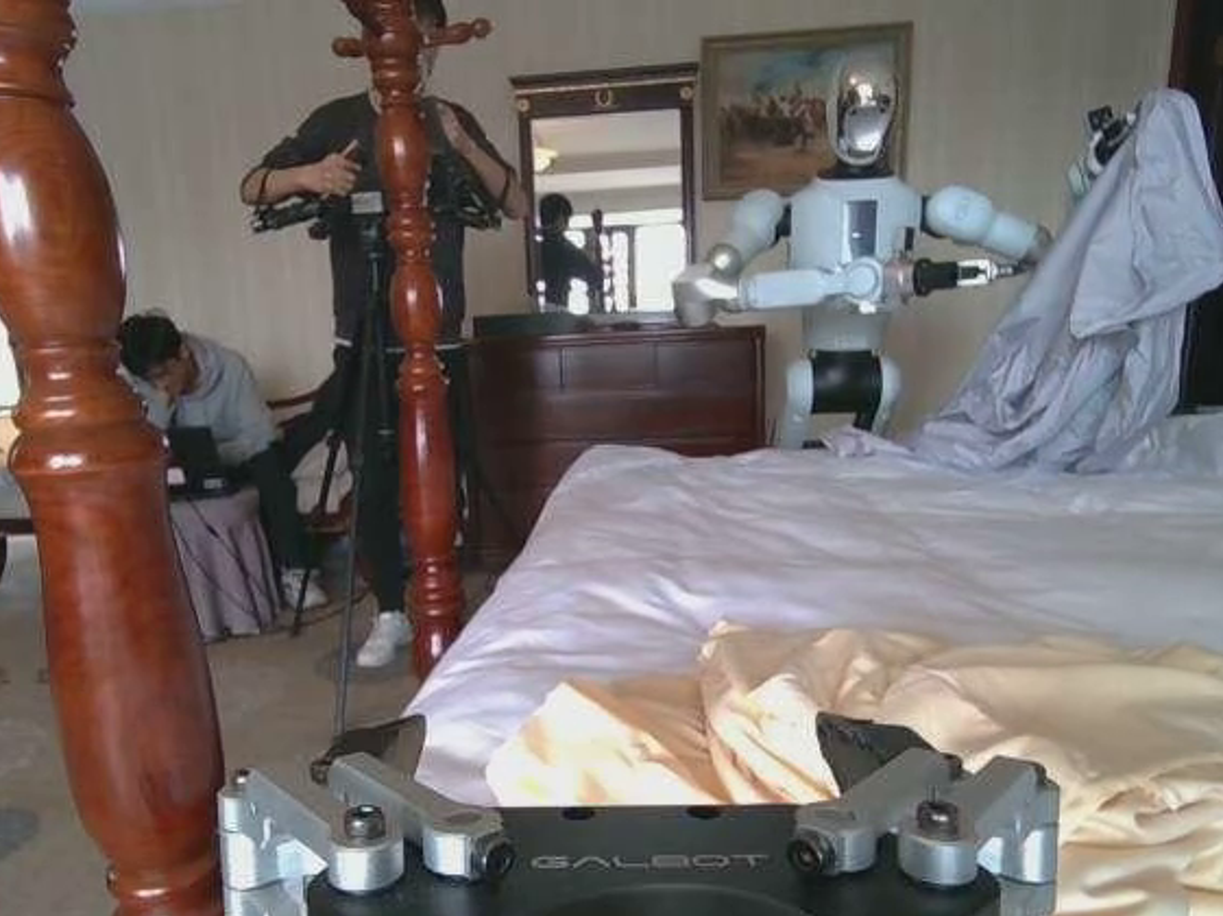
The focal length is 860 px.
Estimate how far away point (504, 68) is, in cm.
345.7
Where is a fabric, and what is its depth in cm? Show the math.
Location: (1075, 376)
Edges: (1040, 267), (1178, 362)
Span in pixels = √((1178 - 1040)² + (362 - 267)²) = 168 px
Real span ≈ 26.9 cm
Depth = focal length · real span / span in pixels = 860 · 26.9 / 168 = 137.7 cm
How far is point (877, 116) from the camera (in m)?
1.79
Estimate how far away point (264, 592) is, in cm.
277.9
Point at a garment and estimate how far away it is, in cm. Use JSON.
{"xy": [343, 121], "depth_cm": 212.0}
